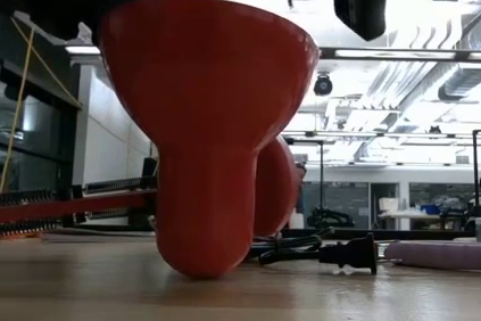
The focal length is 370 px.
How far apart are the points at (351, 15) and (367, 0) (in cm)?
3.8
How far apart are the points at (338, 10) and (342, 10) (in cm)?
0.4
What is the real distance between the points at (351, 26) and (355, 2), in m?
0.018
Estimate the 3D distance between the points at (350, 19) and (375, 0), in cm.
3.7
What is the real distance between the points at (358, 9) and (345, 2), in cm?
3.0
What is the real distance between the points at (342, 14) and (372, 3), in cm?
4.5
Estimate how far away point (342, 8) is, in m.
0.322
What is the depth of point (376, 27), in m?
0.290
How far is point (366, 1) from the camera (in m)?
0.272
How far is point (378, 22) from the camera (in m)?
0.287
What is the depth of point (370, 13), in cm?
27.8
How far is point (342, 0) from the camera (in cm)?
32.4
